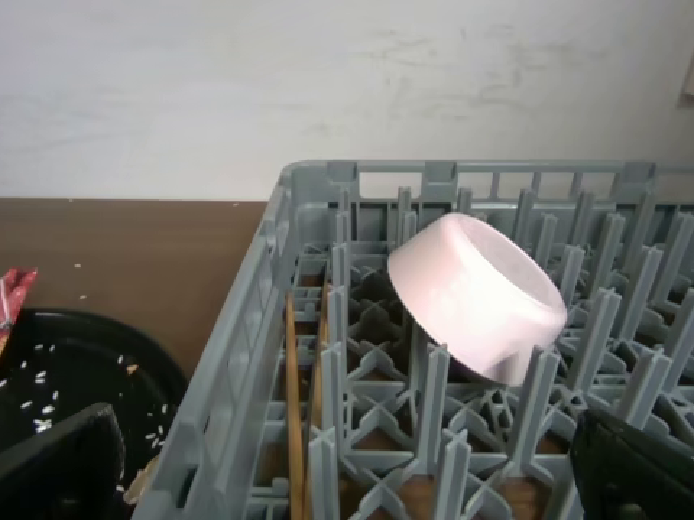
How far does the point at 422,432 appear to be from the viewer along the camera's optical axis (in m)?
0.26

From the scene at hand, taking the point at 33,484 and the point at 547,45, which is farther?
the point at 547,45

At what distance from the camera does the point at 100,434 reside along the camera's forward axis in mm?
87

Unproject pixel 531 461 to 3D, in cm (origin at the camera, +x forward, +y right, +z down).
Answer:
(26.3, 10.3, 11.3)

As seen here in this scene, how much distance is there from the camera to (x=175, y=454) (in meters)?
0.18

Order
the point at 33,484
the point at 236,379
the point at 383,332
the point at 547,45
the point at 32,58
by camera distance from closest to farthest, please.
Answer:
1. the point at 33,484
2. the point at 236,379
3. the point at 383,332
4. the point at 547,45
5. the point at 32,58

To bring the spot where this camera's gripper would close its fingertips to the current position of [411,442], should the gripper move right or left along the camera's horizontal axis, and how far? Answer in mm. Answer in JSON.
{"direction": "right", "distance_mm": 40}

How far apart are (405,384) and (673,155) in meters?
0.50

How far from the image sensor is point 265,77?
0.56 m

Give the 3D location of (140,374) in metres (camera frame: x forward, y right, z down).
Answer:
(0.343, -0.152, 0.085)

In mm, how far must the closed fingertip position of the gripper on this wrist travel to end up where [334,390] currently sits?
159

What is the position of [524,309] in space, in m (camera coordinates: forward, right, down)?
(0.262, 0.098, 0.028)

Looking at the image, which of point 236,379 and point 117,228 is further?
point 117,228

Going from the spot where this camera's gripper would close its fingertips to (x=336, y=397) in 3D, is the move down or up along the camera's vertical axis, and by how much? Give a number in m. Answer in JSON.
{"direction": "down", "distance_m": 0.040}

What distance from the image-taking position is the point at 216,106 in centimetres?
58.4

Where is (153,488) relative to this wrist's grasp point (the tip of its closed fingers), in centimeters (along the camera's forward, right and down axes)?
(6.4, -6.5, 4.4)

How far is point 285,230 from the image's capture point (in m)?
0.40

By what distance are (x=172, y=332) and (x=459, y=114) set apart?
0.41m

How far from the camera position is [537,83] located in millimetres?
550

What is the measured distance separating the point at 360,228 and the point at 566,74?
30.6 centimetres

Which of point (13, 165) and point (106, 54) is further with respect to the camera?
point (13, 165)

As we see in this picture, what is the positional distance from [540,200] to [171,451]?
0.41 m

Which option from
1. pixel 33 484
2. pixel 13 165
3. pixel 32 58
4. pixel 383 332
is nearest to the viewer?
pixel 33 484

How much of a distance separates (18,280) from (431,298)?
0.35 meters

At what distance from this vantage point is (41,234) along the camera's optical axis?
561 mm

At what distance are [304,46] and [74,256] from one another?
35.4 cm

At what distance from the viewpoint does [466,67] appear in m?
0.55
